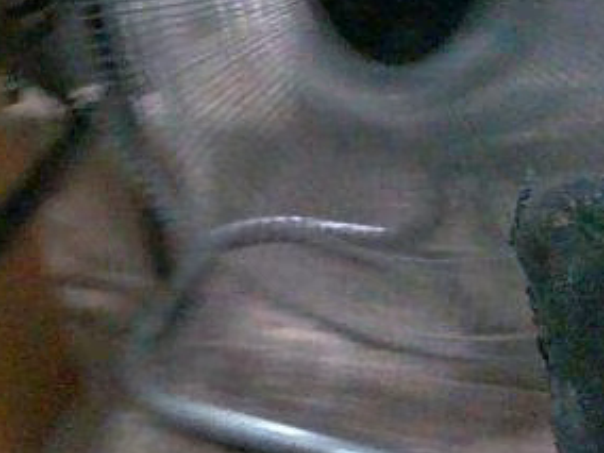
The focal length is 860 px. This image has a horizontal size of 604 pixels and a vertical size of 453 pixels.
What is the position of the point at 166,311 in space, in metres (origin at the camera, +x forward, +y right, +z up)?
(0.565, -0.089, -0.055)

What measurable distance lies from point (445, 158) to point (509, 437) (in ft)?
0.53

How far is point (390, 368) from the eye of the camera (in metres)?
0.54

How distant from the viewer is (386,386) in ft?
1.75

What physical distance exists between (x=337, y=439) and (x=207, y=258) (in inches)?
5.54

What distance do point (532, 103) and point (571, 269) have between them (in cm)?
32.9

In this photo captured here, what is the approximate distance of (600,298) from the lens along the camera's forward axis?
8.7 centimetres

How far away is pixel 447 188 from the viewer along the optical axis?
0.47 metres

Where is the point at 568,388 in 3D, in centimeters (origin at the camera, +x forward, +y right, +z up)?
(9.7, 2.8, -1.7)

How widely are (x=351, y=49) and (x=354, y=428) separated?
223mm

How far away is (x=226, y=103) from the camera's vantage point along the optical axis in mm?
471

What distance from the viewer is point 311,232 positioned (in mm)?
521

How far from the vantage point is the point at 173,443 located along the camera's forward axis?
535 mm

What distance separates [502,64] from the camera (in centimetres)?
39.8

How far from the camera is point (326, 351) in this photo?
0.55m

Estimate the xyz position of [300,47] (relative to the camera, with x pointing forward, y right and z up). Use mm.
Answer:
(429, -1, 89)
